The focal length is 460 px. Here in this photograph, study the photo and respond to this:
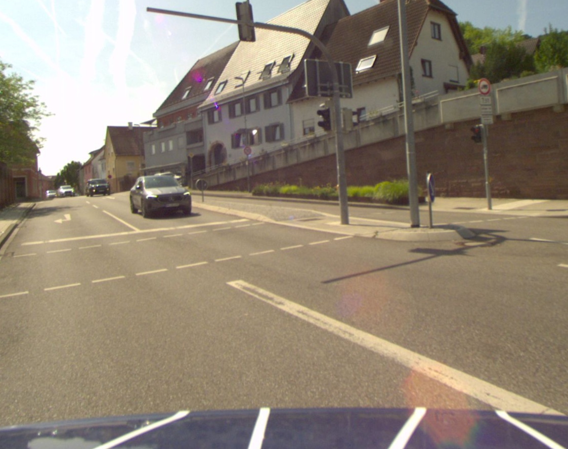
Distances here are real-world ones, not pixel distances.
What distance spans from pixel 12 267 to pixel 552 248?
10538 millimetres

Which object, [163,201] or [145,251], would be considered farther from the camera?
[163,201]

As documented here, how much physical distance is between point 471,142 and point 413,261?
13.9 meters

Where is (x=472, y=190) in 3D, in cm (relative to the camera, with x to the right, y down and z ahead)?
(807, -151, 2013)

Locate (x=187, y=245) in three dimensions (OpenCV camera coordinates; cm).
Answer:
(-233, 49, 1097)

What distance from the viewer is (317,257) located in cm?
871

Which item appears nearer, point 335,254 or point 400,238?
point 335,254

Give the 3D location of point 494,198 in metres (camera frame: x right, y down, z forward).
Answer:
(8.64, -1.14, 19.39)

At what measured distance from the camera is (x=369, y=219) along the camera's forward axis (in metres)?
14.5

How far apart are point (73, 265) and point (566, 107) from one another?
17.0m

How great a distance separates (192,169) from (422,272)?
144 ft

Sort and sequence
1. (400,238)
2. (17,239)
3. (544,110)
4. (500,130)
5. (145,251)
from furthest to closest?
(500,130) > (544,110) > (17,239) > (145,251) > (400,238)

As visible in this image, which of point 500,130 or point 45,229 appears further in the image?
point 500,130

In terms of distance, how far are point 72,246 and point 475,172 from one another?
16076mm

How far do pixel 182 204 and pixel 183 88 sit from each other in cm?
4119

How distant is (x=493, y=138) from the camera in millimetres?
19083

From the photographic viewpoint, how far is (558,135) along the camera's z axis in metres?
17.1

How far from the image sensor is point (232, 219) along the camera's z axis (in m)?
16.0

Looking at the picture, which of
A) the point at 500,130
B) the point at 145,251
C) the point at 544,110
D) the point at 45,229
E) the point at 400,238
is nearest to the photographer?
the point at 400,238

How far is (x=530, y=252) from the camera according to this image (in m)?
8.17

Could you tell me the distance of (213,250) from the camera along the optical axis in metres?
10.3

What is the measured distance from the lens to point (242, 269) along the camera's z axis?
318 inches

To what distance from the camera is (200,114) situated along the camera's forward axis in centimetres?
4907
